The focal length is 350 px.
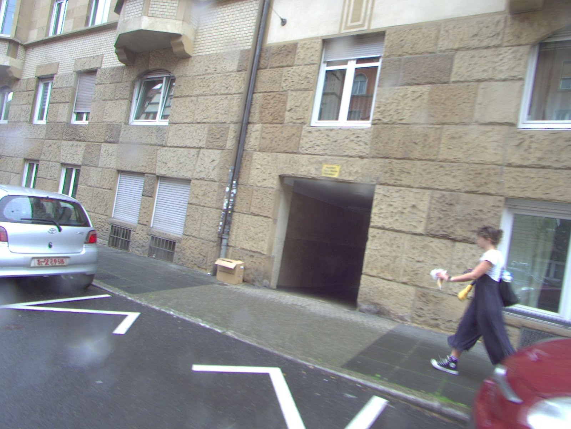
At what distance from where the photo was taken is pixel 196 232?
8.81 m

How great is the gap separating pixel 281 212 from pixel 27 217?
461 centimetres

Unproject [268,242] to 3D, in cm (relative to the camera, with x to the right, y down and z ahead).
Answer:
(-36, 58, 763)

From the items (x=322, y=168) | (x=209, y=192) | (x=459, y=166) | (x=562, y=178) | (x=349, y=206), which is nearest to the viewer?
(x=562, y=178)

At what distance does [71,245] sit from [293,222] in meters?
5.36

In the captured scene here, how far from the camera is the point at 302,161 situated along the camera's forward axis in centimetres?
734

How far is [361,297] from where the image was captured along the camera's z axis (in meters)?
10.8

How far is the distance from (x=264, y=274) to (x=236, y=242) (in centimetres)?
101

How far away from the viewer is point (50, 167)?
13.1 meters

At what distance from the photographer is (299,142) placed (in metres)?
7.43

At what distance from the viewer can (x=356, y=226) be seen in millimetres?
13305

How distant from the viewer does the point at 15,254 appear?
482 centimetres

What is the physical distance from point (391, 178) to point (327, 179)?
129 cm

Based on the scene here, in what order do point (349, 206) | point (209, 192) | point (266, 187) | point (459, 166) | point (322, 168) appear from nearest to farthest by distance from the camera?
1. point (459, 166)
2. point (322, 168)
3. point (266, 187)
4. point (209, 192)
5. point (349, 206)

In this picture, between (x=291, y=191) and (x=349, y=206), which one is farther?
(x=349, y=206)

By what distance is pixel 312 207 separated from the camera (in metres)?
10.3

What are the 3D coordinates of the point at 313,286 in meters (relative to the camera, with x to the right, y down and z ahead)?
(0.89, 2.16, 10.96)

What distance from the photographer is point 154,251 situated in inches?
385

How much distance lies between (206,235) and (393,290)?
4.64 metres

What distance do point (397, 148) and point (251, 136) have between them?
3381mm

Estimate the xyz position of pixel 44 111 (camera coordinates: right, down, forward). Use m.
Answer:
(-9.31, -3.81, 14.11)

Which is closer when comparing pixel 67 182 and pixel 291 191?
pixel 291 191

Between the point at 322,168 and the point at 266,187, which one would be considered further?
the point at 266,187
